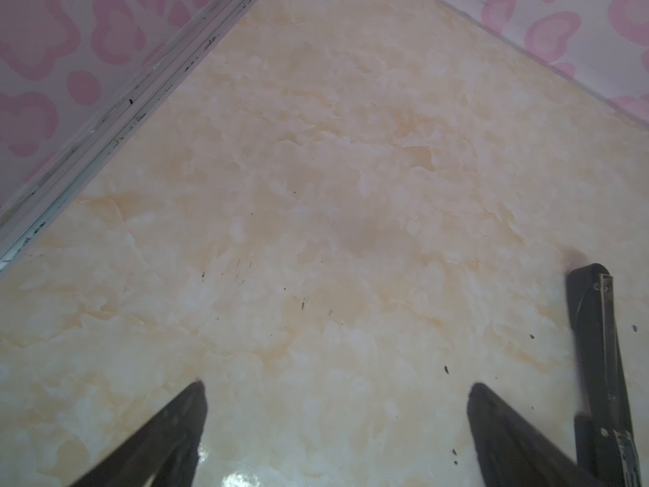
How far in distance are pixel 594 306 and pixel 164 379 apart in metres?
0.401

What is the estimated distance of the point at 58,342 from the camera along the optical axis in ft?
0.764

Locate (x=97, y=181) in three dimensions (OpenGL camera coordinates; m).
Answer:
(-0.216, 0.055, -0.268)

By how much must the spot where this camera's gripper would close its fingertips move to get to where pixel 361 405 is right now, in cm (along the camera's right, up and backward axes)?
(3.0, -8.4, -14.7)

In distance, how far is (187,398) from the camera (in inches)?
3.40

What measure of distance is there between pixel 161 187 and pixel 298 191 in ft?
0.434

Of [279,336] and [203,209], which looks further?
[203,209]

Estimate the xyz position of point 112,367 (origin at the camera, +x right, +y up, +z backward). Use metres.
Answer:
(-0.175, -0.096, -0.232)

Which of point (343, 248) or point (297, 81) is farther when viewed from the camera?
point (297, 81)

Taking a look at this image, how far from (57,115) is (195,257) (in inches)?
8.59

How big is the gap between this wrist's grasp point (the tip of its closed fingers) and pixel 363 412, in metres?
0.173

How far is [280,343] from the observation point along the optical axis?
0.813 ft

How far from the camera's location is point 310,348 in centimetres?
24.9

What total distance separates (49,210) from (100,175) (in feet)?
0.177

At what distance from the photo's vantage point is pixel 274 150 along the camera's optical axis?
29.3 centimetres

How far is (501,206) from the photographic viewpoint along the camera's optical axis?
30.3 cm

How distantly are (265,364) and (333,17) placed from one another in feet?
1.278

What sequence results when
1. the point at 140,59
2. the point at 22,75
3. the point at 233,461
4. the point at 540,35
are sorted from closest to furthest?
the point at 233,461, the point at 22,75, the point at 140,59, the point at 540,35

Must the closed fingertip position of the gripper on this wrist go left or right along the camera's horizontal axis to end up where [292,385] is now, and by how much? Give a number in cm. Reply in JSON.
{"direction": "left", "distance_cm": 3.1}

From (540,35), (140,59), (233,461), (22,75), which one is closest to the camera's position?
(233,461)

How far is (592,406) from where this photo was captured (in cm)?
24.5

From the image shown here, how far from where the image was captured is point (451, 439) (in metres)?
0.240

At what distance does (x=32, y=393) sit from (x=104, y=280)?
3.58 inches

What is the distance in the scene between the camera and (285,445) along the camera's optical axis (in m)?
0.229

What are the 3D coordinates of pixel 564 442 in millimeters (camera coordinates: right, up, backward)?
(227, -175, -249)

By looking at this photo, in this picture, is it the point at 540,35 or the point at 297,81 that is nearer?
the point at 297,81

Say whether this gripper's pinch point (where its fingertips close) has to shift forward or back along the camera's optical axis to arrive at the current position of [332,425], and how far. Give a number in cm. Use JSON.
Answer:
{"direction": "forward", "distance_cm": 14.1}
